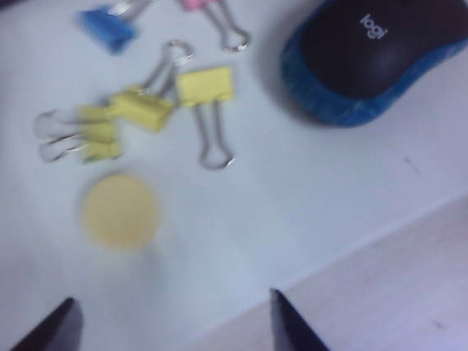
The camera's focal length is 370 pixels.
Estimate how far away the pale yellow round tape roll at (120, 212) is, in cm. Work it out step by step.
Actual size ≈ 3.3 cm
Opposite edges: (115, 247), (124, 174)
Size in the image = √((124 − 115)² + (247 − 174)²) = 74 px
Distance = focal length × actual size / size in the image = 370 × 3.3 / 74 = 16.5 cm
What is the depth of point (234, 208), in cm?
17.4
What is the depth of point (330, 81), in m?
0.160
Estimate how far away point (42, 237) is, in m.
0.174
